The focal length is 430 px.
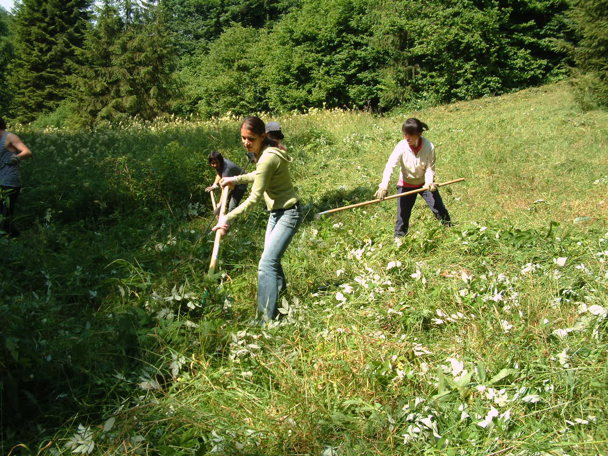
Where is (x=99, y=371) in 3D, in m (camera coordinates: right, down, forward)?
(-1.35, 0.95, 2.86)

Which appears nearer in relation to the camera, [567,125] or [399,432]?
[399,432]

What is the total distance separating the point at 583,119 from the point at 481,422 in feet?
32.7

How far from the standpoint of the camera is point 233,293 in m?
4.22

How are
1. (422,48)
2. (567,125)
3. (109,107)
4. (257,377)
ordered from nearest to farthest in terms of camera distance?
1. (257,377)
2. (567,125)
3. (422,48)
4. (109,107)

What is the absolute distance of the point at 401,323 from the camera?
11.1 ft

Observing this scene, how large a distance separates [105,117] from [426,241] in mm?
21523

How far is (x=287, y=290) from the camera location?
4.06m

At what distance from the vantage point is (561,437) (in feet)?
7.51

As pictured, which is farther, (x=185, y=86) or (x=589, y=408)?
(x=185, y=86)

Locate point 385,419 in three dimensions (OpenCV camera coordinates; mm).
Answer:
(466, 1087, 2457)

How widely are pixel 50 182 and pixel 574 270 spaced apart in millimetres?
6557

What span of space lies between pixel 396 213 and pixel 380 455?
3.60 meters

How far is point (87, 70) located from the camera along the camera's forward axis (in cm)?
2236

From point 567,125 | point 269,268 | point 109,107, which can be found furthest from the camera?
point 109,107

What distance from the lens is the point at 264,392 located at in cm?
284

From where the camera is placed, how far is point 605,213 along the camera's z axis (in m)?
5.12

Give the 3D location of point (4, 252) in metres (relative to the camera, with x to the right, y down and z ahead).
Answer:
(-3.05, 0.25, 4.41)

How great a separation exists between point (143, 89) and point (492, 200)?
20.9 metres

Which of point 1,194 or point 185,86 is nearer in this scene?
point 1,194

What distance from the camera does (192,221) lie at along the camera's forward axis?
21.1 ft

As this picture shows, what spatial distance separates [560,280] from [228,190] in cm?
340

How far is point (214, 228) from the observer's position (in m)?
3.58
